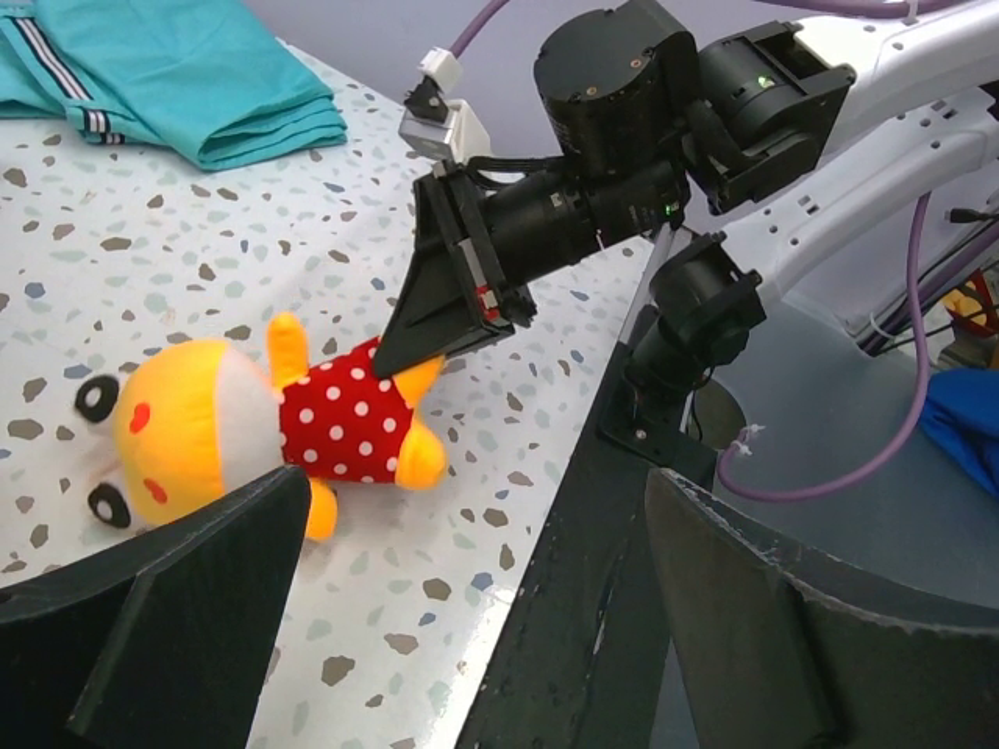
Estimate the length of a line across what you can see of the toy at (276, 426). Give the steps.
Actual size ≈ 21.6 cm
Opposite edges: (92, 426), (425, 426)
Apparent size = 425 − 92 = 333 px
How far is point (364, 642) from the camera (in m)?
0.364
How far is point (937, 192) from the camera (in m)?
0.651
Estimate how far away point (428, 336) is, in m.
0.365
